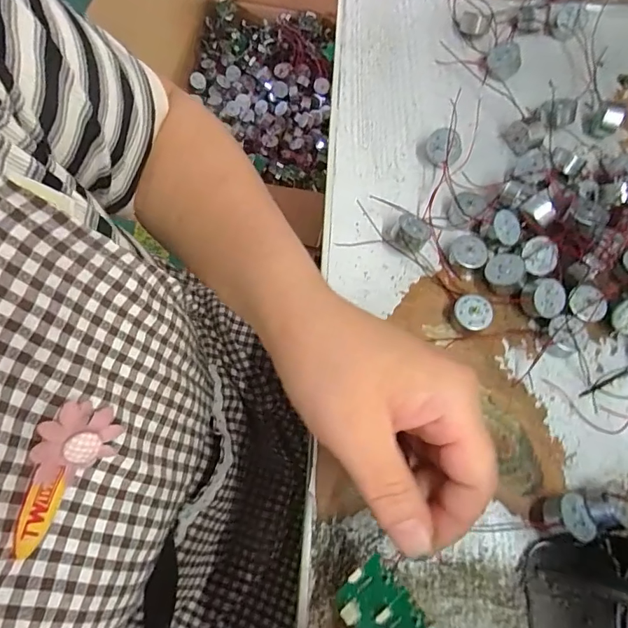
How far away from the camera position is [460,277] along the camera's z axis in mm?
295

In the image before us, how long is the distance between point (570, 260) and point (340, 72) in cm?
23.0

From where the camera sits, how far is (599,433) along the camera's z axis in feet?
0.856

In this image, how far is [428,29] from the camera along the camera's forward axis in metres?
0.379

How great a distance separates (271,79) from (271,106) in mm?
40

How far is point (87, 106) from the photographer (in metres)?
0.215

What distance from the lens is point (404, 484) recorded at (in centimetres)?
17.2

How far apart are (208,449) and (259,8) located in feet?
2.339

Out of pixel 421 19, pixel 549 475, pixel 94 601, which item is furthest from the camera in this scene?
pixel 421 19

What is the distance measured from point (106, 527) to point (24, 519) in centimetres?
3.9

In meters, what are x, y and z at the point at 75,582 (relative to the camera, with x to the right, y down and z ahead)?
(-0.103, 0.117, 0.193)

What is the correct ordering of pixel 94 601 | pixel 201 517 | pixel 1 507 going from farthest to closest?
1. pixel 201 517
2. pixel 94 601
3. pixel 1 507

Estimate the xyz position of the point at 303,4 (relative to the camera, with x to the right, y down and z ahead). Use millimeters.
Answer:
(-17, -500, 725)

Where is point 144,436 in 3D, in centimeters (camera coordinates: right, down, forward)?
(-8.5, 6.2, 22.4)

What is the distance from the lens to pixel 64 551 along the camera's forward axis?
19.3cm

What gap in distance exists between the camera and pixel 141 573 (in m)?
0.222

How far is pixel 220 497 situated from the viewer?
35.6 centimetres

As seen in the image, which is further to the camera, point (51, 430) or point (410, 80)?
point (410, 80)

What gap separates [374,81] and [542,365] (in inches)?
10.03

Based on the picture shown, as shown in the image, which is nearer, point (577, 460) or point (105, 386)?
point (105, 386)

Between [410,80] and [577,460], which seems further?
[410,80]

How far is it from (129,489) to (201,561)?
19.6cm

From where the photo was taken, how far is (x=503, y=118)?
335 millimetres
